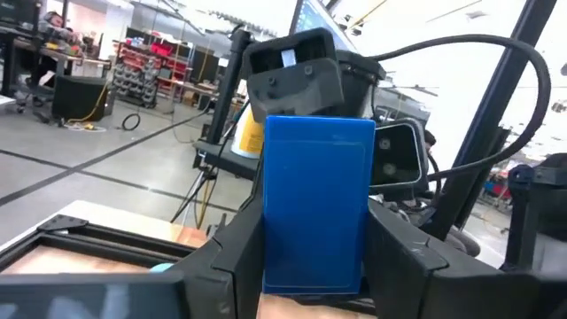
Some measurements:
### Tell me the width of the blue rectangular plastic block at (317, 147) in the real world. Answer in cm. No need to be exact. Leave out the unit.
3

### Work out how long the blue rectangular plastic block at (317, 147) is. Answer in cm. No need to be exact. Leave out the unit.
6

